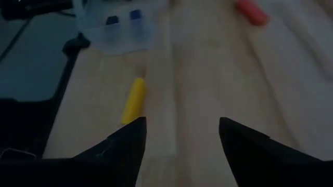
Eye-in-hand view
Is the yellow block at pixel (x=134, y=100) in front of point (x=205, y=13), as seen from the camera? yep
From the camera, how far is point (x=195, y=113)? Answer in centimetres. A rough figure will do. roughly 23cm
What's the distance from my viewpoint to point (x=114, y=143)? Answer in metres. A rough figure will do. roughly 0.07m
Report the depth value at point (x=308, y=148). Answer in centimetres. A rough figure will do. roughly 19cm
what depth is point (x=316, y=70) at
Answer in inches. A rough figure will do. roughly 9in
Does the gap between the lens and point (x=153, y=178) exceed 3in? yep
